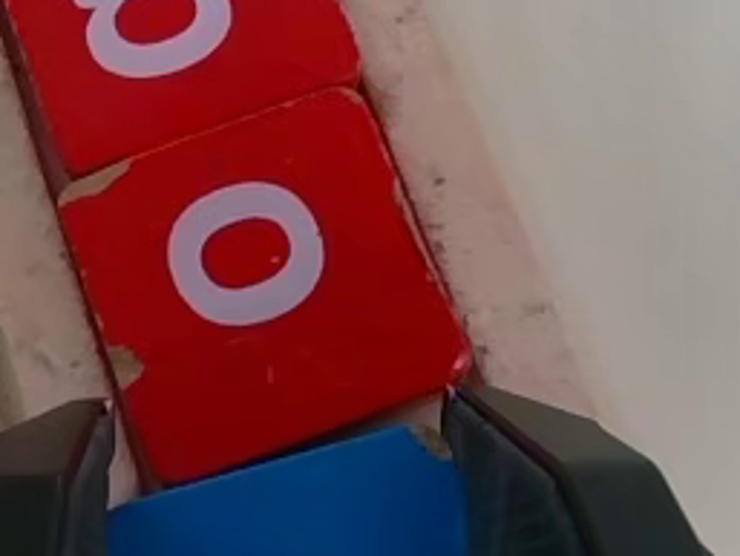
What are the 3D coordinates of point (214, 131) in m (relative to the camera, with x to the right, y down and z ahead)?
(-0.014, -0.013, 0.104)

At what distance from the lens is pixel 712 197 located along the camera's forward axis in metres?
0.12

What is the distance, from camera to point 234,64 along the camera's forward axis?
108 millimetres

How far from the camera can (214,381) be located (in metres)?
0.10

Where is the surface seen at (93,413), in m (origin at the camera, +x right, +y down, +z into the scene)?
(-0.022, 0.011, 0.087)

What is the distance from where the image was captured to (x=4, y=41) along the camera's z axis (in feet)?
0.37

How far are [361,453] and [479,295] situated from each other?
2.1cm

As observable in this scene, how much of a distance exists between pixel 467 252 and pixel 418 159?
0.01 meters

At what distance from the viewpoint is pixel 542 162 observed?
4.87 inches

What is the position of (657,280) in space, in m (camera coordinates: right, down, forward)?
(0.029, 0.000, 0.120)

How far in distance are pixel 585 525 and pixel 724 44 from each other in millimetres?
74

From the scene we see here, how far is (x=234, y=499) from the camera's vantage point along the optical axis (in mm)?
95

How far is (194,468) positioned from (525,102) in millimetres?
55

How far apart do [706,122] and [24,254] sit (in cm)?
7.2

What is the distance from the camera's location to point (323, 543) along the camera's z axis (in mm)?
95

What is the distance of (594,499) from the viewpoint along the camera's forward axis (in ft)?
0.24

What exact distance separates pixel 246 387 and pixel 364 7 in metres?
0.04

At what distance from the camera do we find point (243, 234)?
0.337 ft
